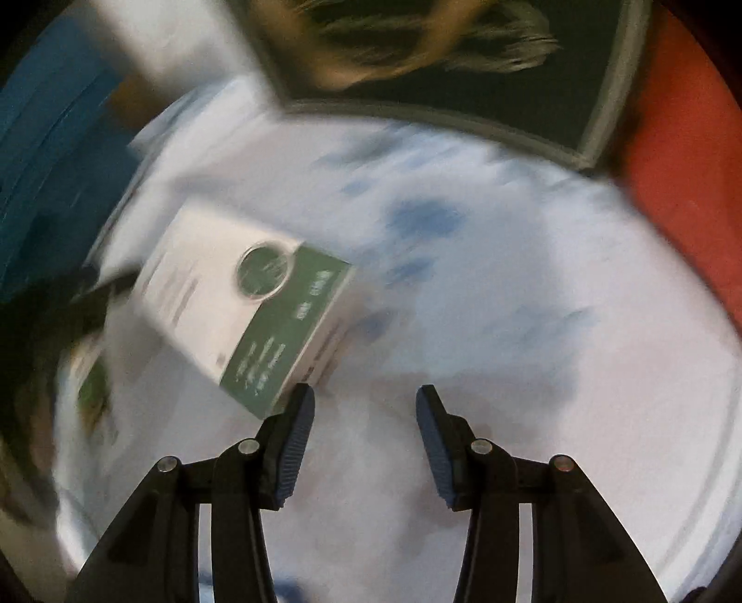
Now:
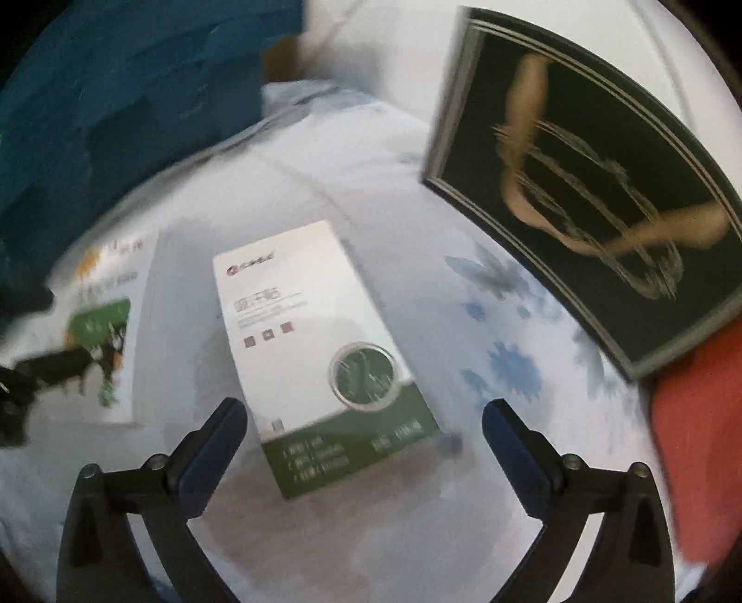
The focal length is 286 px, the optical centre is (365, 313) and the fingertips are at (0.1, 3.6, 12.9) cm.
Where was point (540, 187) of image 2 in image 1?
[357, 47]
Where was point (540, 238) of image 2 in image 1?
[387, 85]
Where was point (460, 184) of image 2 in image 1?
[305, 94]
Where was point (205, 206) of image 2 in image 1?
[123, 259]
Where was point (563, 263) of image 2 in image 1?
[429, 91]
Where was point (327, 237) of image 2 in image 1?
[195, 201]
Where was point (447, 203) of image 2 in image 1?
[311, 116]
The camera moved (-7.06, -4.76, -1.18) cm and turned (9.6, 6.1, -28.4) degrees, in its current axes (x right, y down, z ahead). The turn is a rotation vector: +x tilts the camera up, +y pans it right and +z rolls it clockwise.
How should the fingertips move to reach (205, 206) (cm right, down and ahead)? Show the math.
Match in image 1: (123, 259)
Lens distortion: too large to triangulate
Depth by eye ~ 21.0 cm
Right of the camera ~ -14.1 cm
Down from the camera ~ -9.4 cm
Offset = (right, down, depth) - fingertips = (-14.1, -9.4, 21.0) - (0.1, 3.6, 12.9) = (-14.2, -13.0, 8.1) cm
Would the fingertips close on that exact spot? no
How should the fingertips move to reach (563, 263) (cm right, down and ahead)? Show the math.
Match in image 1: (429, 91)
Lens distortion: too large to triangulate
Depth by eye ~ 17.3 cm
Right of the camera ~ 14.7 cm
Down from the camera ~ -3.7 cm
Offset = (right, down, depth) - fingertips = (14.7, -3.7, 17.3) - (0.1, 3.6, 12.9) = (14.6, -7.3, 4.4) cm
Would the fingertips close on that exact spot? no
